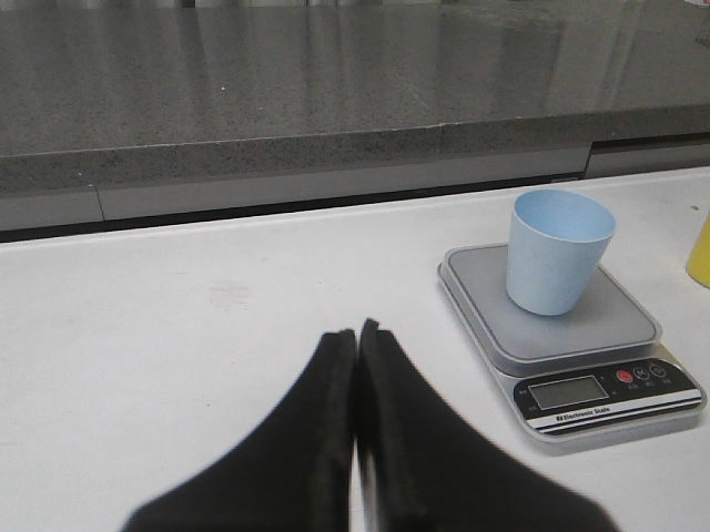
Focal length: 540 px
What is the real-world size of the cup at 559,253 at its longest, in centimetres? 10.3 centimetres
distance from camera to the cup at 559,253, in centimetres? 39.4 centimetres
